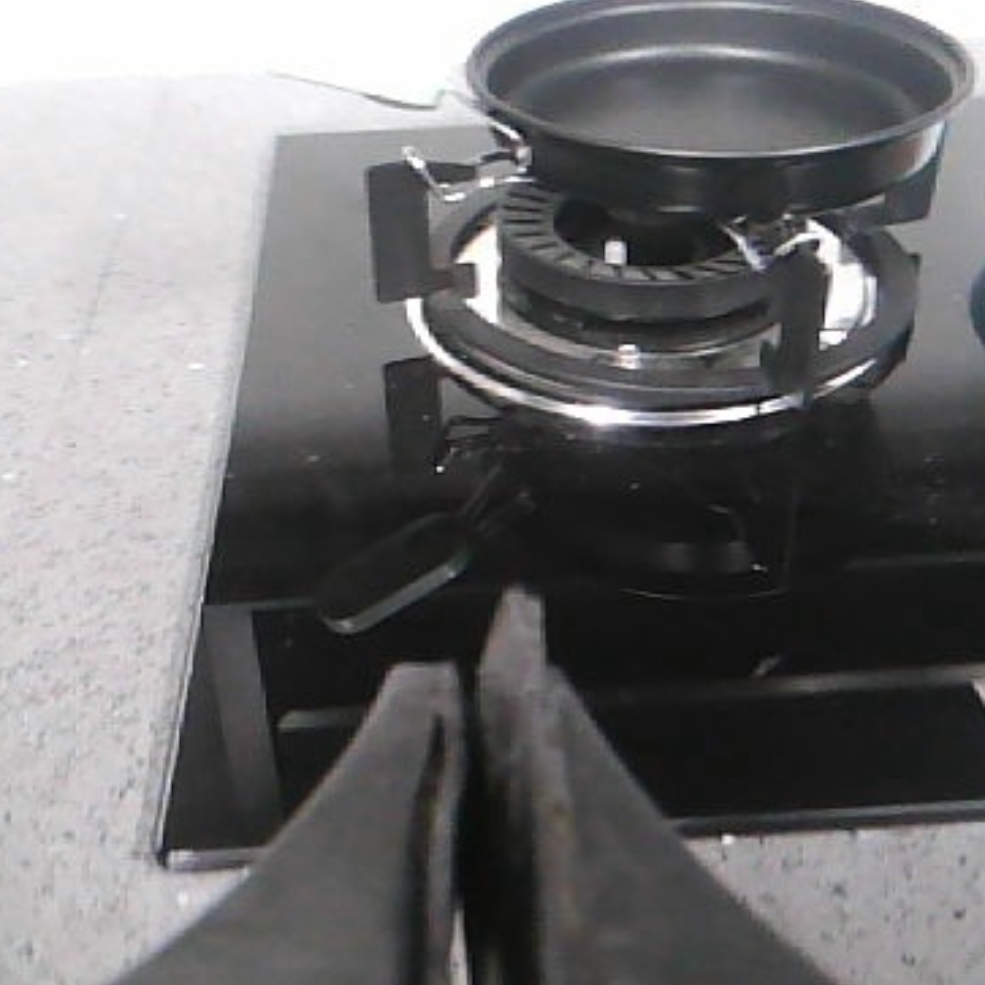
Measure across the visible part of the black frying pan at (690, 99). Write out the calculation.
Real span ≈ 14.5 cm
Edges: (481, 101), (959, 101)
Span in pixels = 959 - 481 = 478 px
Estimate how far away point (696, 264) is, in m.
0.443
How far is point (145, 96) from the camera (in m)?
0.682
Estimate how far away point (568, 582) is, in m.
0.363
